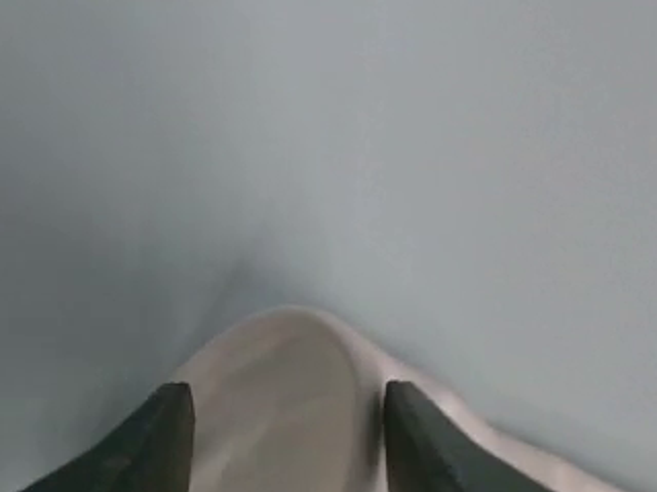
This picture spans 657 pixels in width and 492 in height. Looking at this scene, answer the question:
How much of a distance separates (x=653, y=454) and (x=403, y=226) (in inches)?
4.86

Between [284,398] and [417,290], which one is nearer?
[284,398]

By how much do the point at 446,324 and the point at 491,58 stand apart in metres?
0.063

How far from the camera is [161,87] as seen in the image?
5.76 inches

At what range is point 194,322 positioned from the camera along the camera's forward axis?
154 millimetres

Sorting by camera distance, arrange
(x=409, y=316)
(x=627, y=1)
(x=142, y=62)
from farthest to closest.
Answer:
(x=627, y=1) > (x=409, y=316) > (x=142, y=62)

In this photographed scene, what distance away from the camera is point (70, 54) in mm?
137

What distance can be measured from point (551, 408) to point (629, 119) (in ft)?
0.265

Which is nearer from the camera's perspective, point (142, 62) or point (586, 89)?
point (142, 62)

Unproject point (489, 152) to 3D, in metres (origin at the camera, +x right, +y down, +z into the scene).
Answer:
(0.038, -0.022, 0.194)

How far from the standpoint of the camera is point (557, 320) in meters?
0.213

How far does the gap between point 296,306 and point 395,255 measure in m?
0.030

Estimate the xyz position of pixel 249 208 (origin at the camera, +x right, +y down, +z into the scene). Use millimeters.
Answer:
(-16, -8, 159)

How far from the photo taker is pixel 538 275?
208 millimetres

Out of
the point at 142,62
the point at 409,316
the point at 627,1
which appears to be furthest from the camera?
the point at 627,1

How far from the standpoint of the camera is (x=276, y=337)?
0.492 feet

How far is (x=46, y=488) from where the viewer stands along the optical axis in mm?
90

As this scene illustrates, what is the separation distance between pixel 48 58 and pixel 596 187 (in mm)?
145

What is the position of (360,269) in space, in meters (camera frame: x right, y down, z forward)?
(0.007, 0.005, 0.175)

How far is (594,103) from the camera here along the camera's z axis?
21.4 cm

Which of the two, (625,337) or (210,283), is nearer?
(210,283)

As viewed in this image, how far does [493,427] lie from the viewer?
20.0 cm
